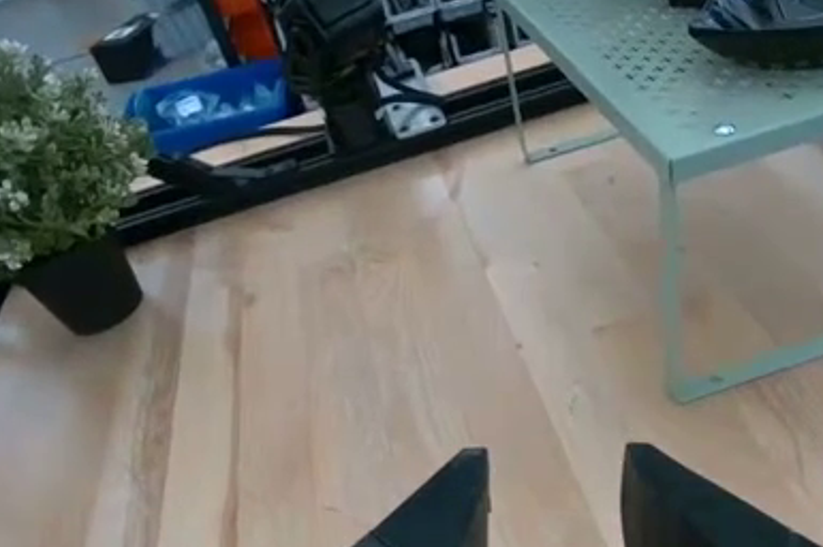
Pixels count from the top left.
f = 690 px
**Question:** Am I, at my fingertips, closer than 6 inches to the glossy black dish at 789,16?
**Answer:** no

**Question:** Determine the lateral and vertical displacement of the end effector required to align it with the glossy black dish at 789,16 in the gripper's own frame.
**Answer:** 5.1 inches right; 3.6 inches up

